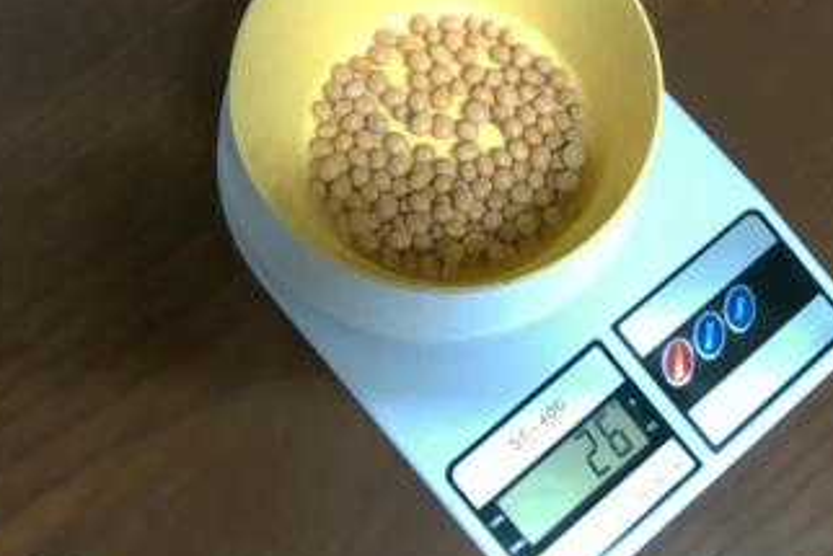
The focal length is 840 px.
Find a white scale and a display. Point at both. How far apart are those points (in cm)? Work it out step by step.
White scale: pixel (570, 391), depth: about 27.7 cm
Display: pixel (606, 440), depth: about 27.7 cm
Gap across the image: about 2.0 cm
Depth gap = 27.7 - 27.7 = 0.0 cm
Straight-line distance = sqrt(gap across the image^2 + depth gap^2) = sqrt(2.0^2 + 0.0^2) = 2.0 cm
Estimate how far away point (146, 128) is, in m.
0.31
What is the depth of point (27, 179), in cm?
30.3
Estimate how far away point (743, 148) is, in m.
0.32
